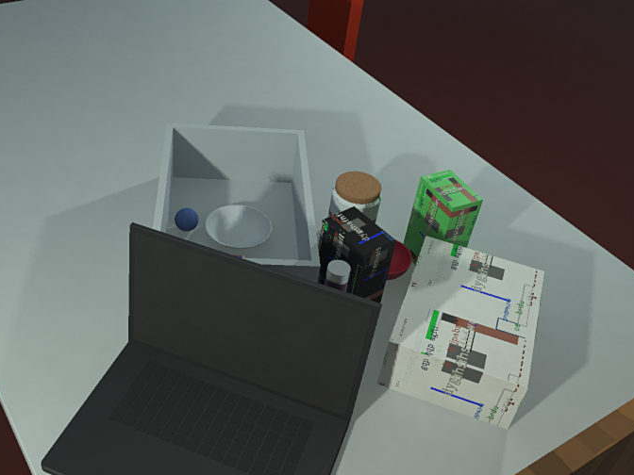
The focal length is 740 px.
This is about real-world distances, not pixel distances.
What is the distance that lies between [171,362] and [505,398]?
0.484 m

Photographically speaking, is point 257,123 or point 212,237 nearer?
point 212,237

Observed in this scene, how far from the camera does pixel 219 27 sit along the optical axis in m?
1.980

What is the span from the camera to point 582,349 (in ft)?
4.084

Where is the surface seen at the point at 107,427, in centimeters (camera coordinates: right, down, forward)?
(-28.6, 25.9, 100.1)

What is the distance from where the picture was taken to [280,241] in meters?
1.350

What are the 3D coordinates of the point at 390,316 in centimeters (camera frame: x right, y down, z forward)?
(12.1, 13.1, 124.6)

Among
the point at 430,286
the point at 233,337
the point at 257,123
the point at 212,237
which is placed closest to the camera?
the point at 233,337

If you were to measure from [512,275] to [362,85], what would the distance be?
2.571 ft

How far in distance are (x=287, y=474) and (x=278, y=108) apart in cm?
94.4

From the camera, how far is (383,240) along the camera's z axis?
1136mm

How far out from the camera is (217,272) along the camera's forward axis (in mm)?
992

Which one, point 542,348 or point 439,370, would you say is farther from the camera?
point 542,348

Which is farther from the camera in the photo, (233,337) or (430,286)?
(430,286)

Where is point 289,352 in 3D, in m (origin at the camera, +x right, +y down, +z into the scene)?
(-0.039, 0.159, 1.027)

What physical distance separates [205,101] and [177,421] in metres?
0.879

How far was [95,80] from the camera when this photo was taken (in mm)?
1703

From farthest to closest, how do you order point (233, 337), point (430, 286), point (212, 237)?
point (212, 237) → point (430, 286) → point (233, 337)

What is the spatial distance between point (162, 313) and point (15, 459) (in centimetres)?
107.5

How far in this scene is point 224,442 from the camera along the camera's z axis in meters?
1.007

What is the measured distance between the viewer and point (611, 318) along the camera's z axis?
51.58 inches

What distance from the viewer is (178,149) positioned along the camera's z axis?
4.640 feet

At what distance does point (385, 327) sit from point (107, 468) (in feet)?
1.622
